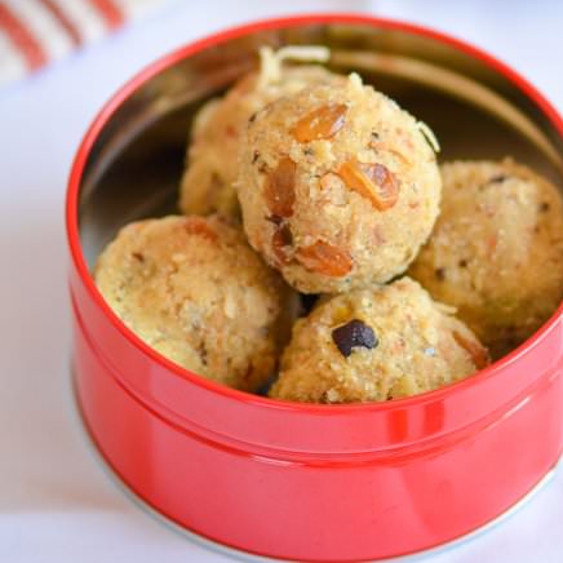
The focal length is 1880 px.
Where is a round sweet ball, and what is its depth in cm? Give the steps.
Position in the image: (375, 348)
Edges: (282, 363), (473, 335)
Apparent size = √((473 - 282)² + (363 - 335)²) = 193 px
Physical size ≈ 4.0 cm
Distance = focal length · physical size / apparent size = 1880 · 4.0 / 193 = 39.0 cm
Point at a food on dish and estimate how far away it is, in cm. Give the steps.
Position in the image: (337, 186)
Edges: (314, 83), (358, 284)
Apparent size = √((358 - 314)² + (284 - 83)²) = 206 px
Physical size ≈ 4.3 cm
Distance = focal length · physical size / apparent size = 1880 · 4.3 / 206 = 39.2 cm
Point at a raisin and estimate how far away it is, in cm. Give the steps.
Position in the image: (371, 182)
Edges: (341, 164), (397, 198)
Apparent size = √((397 - 341)² + (198 - 164)²) = 66 px
Physical size ≈ 1.3 cm
Distance = focal length · physical size / apparent size = 1880 · 1.3 / 66 = 37.0 cm
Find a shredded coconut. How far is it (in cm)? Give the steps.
Position in the image: (286, 54)
Edges: (261, 67), (327, 48)
Apparent size = √((327 - 261)² + (67 - 48)²) = 69 px
Physical size ≈ 1.6 cm
Distance = focal length · physical size / apparent size = 1880 · 1.6 / 69 = 43.6 cm
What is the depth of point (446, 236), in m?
0.417
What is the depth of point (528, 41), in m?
0.532
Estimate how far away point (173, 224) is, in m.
0.414
